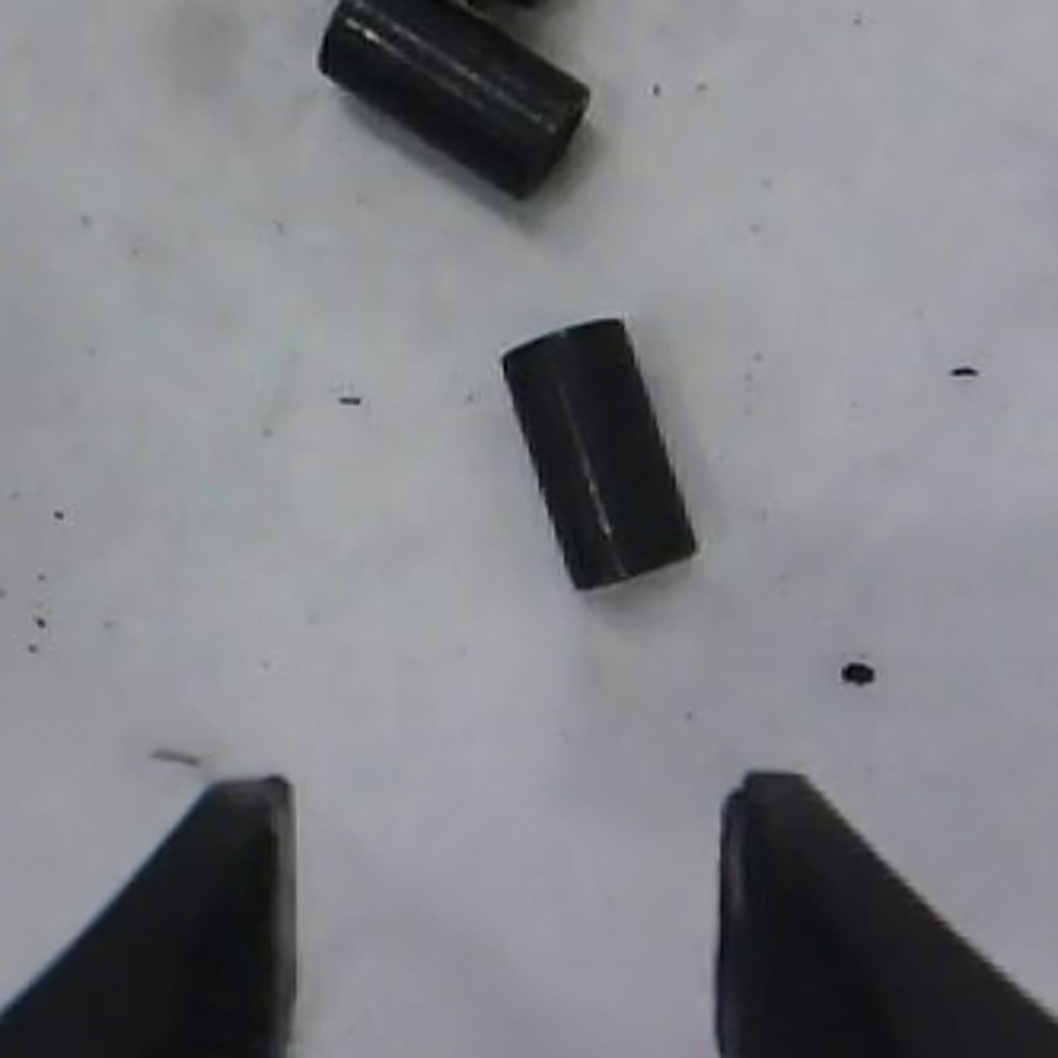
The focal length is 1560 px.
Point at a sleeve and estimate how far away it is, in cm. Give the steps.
Location: (600, 447)
Endpoints: (557, 330), (639, 575)
Size in the image = √((639 - 557)² + (575 - 330)²) = 258 px
Actual size ≈ 3.5 cm
Distance from the camera = focal length · actual size / size in the image = 1560 · 3.5 / 258 = 21.2 cm
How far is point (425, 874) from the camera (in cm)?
22.5
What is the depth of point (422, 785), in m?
0.225
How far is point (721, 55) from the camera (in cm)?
22.5
